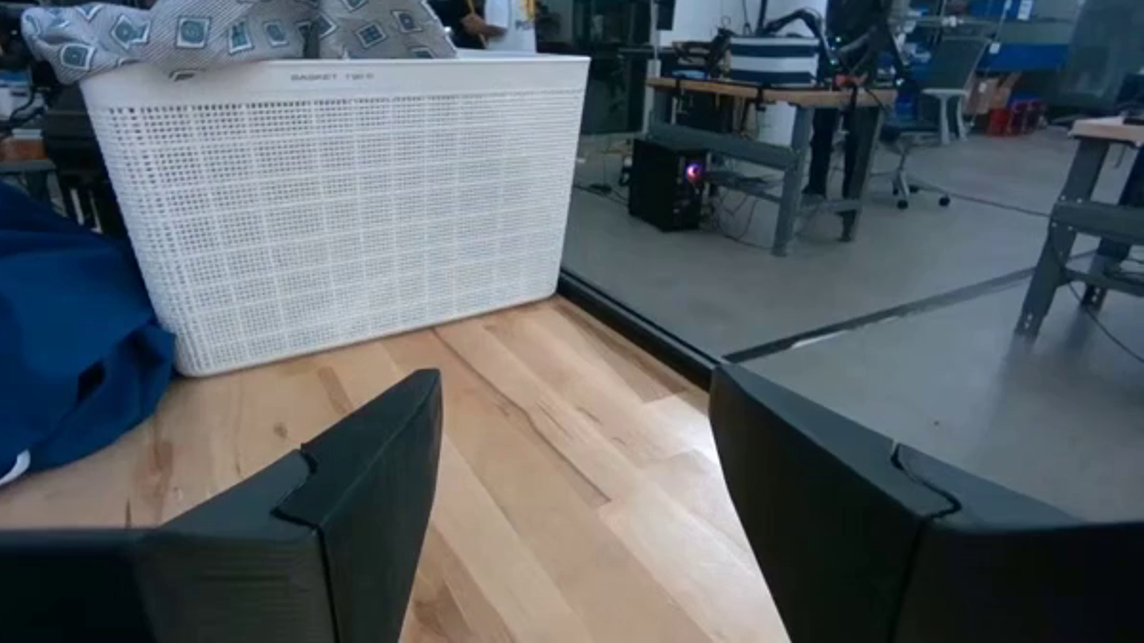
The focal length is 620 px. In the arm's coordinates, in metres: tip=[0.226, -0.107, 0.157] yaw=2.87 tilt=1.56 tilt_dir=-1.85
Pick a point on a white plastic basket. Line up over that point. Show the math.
White plastic basket: pixel (347, 198)
Going straight down, the gripper lands: below the image
Gap right in the image ≈ -0.145 m
Gap up in the image ≈ 0.349 m
Image right, in the arm's axes = (cos(yaw), sin(yaw)) = (cos(2.87), sin(2.87)) = (-0.963, 0.268)
Image up, in the arm's axes = (-sin(yaw), cos(yaw)) = (-0.268, -0.963)
Move = gap right × image right + gap up × image up = -0.145 × (-0.963, 0.268) + 0.349 × (-0.268, -0.963) = (0.046, -0.375) m
Target = tip + move = (0.226, -0.107) + (0.046, -0.375) = (0.272, -0.482) m
Distance to move = √(0.046² + (-0.375)²) = 0.378 m
Lined up before moving (within 0.02 m)? 0.378 ≥ 0.02, so no
